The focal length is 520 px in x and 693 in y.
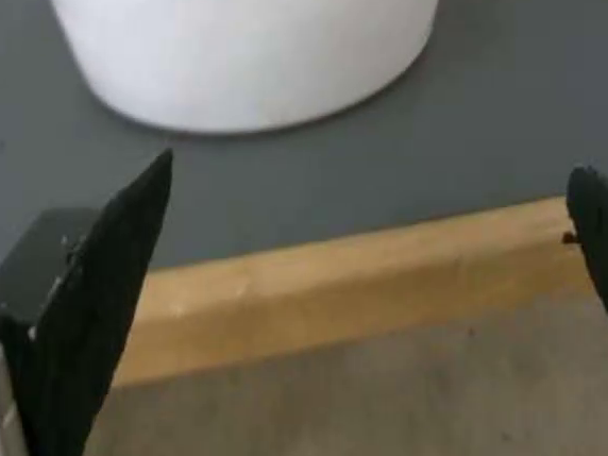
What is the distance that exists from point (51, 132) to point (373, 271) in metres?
0.15

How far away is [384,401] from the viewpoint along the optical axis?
106.2cm

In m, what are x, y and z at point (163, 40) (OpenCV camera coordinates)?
(-0.052, -0.052, 0.190)

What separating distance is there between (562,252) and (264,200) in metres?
0.11

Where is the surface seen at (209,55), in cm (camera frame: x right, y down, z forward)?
(-3.5, -4.8, 19.1)

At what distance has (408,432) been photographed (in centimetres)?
101.6

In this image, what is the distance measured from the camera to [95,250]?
0.309 feet

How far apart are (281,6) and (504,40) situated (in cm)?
13.3

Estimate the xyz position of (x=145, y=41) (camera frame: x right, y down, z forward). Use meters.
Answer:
(-0.060, -0.053, 0.194)

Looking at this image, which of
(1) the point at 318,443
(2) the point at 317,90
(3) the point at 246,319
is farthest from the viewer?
(1) the point at 318,443

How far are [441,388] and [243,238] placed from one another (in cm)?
96.4

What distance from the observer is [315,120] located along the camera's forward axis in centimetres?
22.1

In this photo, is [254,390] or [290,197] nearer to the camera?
[290,197]

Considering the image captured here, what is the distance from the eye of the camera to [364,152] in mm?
206

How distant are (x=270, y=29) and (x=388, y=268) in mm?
76

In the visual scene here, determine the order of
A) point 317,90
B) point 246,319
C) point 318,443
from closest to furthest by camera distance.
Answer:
1. point 246,319
2. point 317,90
3. point 318,443

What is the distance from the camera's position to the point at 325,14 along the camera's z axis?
0.612ft

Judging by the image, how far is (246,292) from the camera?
173mm

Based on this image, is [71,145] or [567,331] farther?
[567,331]

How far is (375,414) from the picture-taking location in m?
1.05

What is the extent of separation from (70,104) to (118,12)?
0.07 m

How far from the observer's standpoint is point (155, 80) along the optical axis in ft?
0.67

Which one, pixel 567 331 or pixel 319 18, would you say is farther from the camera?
pixel 567 331
